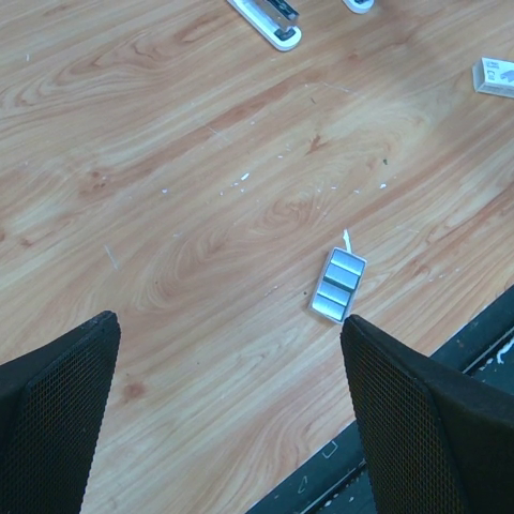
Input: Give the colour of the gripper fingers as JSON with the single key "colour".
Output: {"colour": "black"}
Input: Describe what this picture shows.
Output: Two dark gripper fingers reach over a wood-grain tabletop holding a small open box of metallic strips that look like staples, with a stapler and another small box near the edges of the view.
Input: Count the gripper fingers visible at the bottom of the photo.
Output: Two
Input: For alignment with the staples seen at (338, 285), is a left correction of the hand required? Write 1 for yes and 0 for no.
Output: 0
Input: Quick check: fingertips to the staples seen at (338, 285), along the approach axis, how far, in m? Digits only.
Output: 0.144
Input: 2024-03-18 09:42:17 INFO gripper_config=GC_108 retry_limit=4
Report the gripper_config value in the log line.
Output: GC_108
